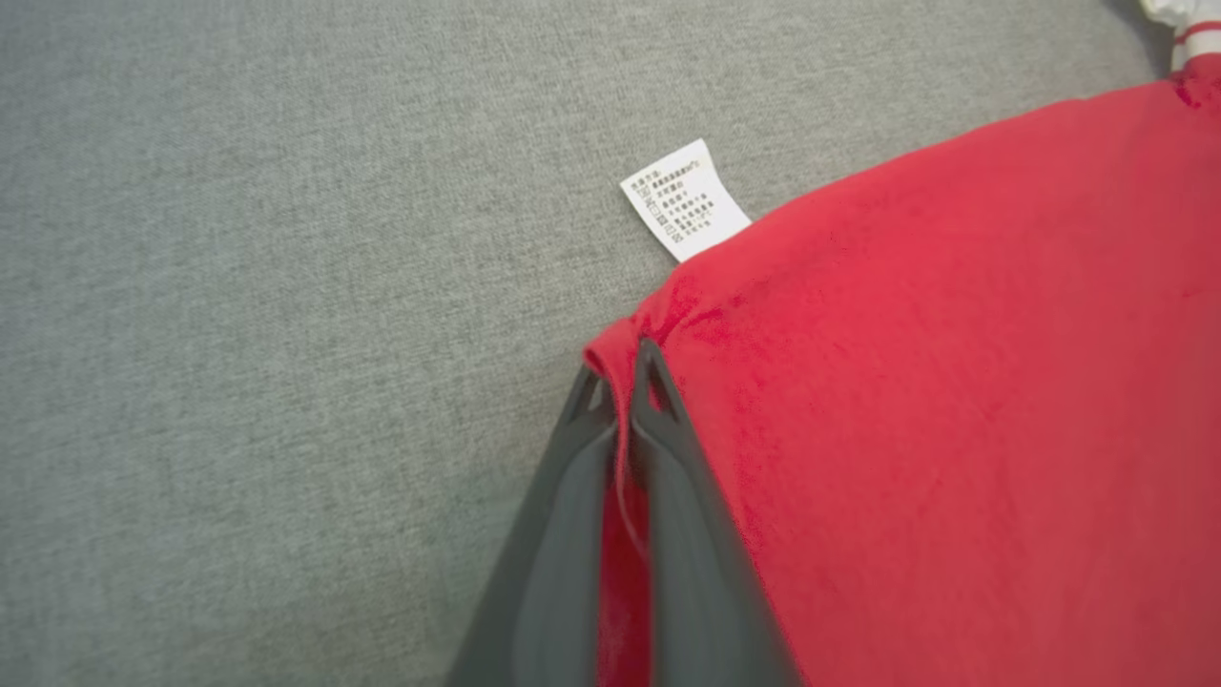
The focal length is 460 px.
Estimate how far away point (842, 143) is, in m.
0.139
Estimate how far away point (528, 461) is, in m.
0.106
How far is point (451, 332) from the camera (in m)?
0.113
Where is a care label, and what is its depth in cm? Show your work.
Position in the image: (684, 197)
Edges: (659, 159), (710, 246)
Size in the image = √((710 − 659)² + (246 − 159)²) = 101 px
True size ≈ 2.9 cm
Depth = focal length × true size / size in the image = 460 × 2.9 / 101 = 13.2 cm
